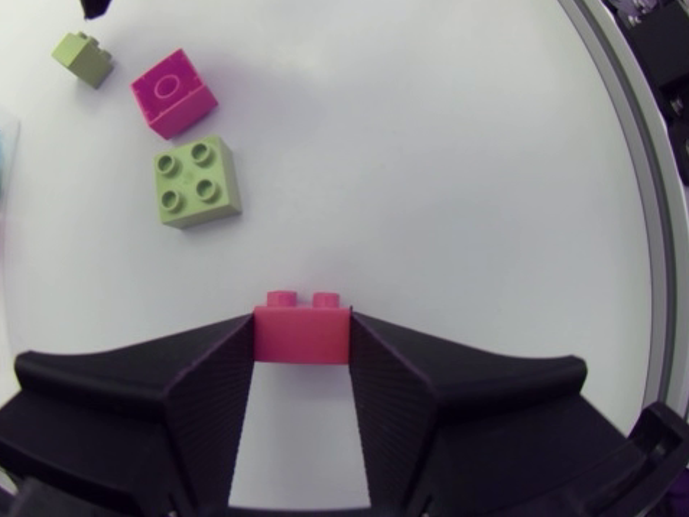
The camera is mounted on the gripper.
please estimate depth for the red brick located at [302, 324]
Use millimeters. 103 mm
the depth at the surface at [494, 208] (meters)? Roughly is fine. 0.14 m
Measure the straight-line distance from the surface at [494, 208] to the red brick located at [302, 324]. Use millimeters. 103 mm
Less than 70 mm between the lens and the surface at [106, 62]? no
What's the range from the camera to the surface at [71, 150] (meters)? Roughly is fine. 0.14 m
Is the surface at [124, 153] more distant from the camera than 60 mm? yes
